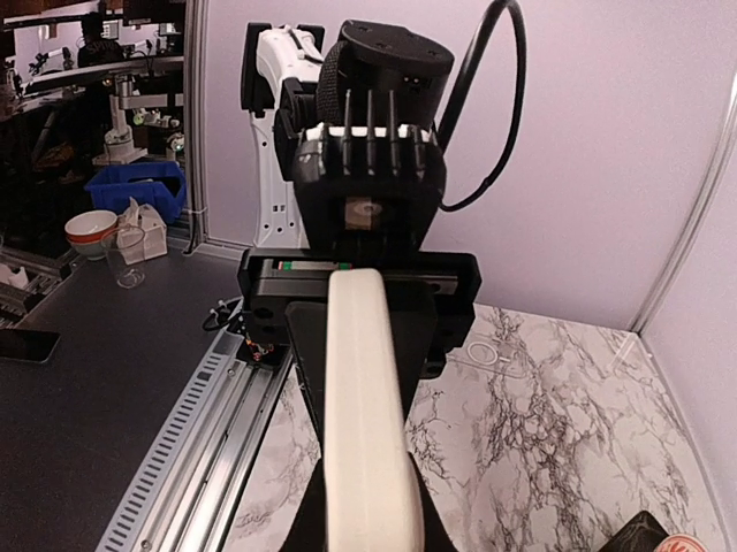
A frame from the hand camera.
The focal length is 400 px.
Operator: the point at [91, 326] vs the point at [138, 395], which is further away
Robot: The point at [91, 326].
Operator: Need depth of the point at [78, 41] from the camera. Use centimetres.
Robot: Around 258.0 centimeters.
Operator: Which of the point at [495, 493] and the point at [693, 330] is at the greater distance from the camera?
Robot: The point at [693, 330].
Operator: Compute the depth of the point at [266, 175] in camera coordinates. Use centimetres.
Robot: Around 48.6 centimeters.
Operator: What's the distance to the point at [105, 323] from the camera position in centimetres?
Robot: Around 57.2 centimeters.
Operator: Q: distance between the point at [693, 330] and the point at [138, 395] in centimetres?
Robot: Around 98.1 centimeters.
